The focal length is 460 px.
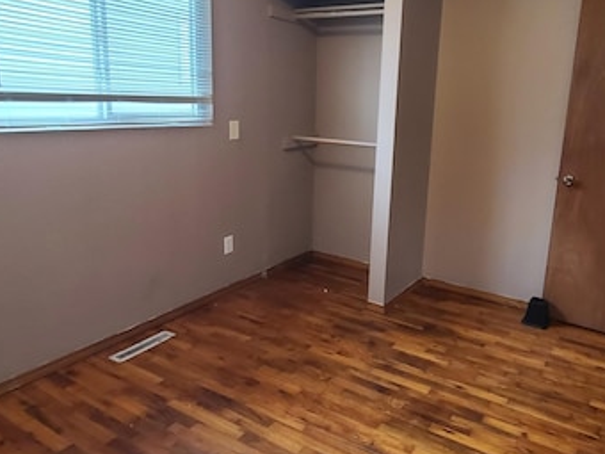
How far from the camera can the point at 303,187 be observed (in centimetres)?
388

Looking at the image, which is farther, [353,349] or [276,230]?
[276,230]

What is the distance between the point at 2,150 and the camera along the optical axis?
7.14 ft

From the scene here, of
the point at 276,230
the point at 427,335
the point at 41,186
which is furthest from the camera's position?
the point at 276,230

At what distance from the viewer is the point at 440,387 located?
89.4 inches

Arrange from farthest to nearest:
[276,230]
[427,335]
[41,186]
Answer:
[276,230] → [427,335] → [41,186]

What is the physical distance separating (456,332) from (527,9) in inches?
83.2

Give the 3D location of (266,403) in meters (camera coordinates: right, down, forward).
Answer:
(-0.14, 0.80, 2.23)

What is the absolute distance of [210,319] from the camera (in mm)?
3042

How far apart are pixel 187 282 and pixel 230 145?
3.08ft

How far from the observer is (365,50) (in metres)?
3.41

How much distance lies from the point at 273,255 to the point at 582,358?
2290 mm

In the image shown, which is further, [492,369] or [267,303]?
[267,303]

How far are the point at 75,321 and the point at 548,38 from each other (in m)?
3.18

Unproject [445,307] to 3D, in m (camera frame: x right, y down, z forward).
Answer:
(1.03, 0.55, 3.12)

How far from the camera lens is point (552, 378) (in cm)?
230

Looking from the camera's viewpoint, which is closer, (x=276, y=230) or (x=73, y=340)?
(x=73, y=340)

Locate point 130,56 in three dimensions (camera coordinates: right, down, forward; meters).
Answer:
(-0.88, -0.92, 2.54)

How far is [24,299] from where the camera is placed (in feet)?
7.83

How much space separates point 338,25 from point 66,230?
7.67 ft

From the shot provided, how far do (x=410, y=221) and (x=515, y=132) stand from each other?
95 cm

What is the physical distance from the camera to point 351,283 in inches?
140

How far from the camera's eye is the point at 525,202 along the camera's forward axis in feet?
9.56
